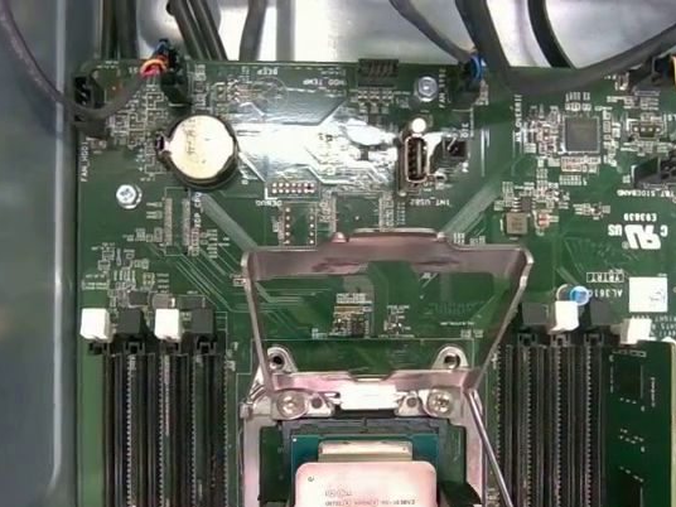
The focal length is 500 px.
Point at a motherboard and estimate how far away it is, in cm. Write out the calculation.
Location: (585, 207)
Endpoints: (405, 505), (414, 65)
Size in the image = sqrt((414 - 405)**2 + (505 - 65)**2) = 440 px
Physical size ~ 13.9 cm
Depth = focal length * physical size / size in the image = 500 * 13.9 / 440 = 15.8 cm
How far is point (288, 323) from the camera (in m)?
0.16
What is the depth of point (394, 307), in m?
0.16
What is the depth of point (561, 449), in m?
0.16
